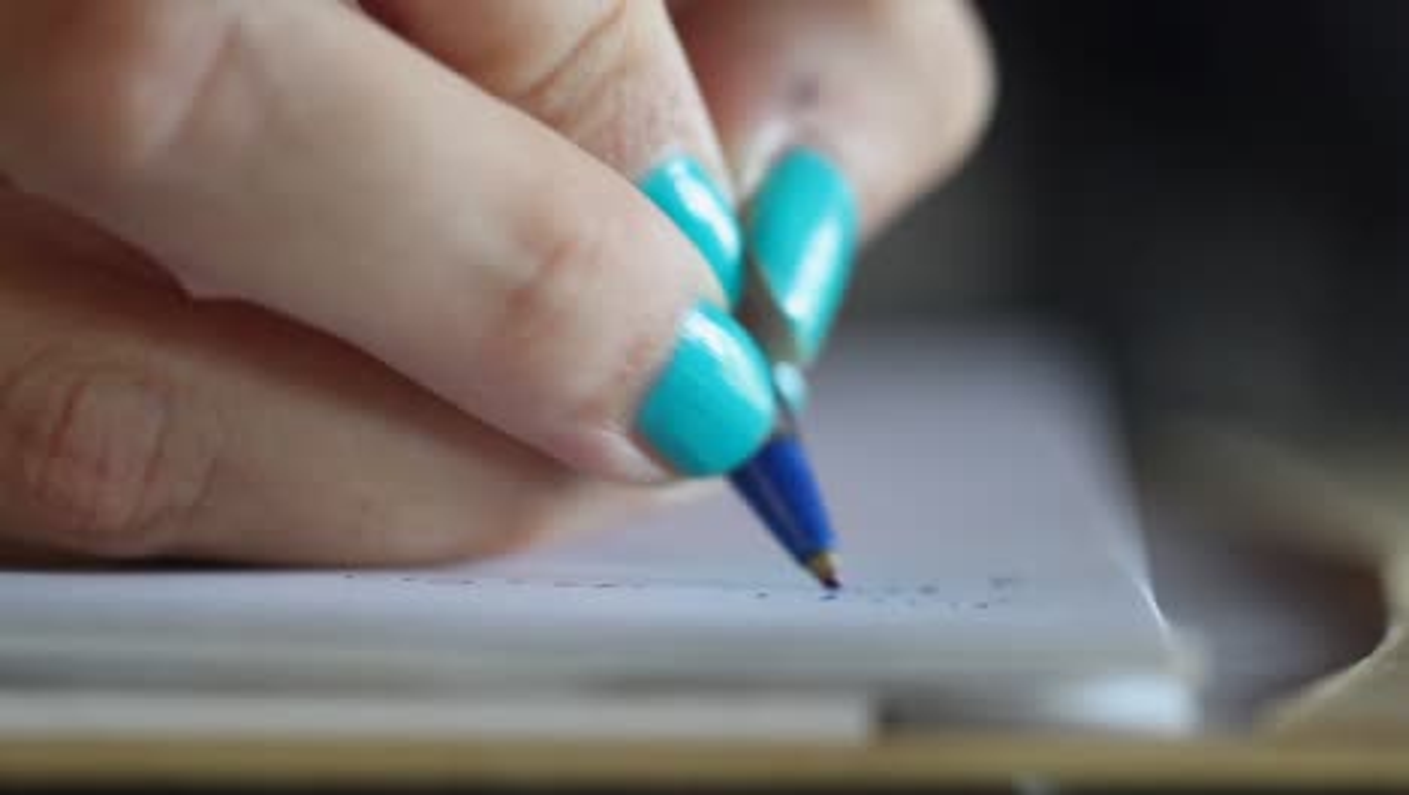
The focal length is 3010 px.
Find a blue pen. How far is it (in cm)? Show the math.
Location: (778, 326)
Opposite edges: (775, 164), (817, 579)
Size in pixels = √((817 − 775)² + (579 − 164)²) = 417 px
Actual size ≈ 2.3 cm
Depth = focal length × actual size ÷ size in pixels = 3010 × 2.3 ÷ 417 = 16.6 cm
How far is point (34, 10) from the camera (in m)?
0.14
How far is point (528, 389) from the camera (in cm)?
14.9
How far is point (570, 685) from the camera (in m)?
0.13
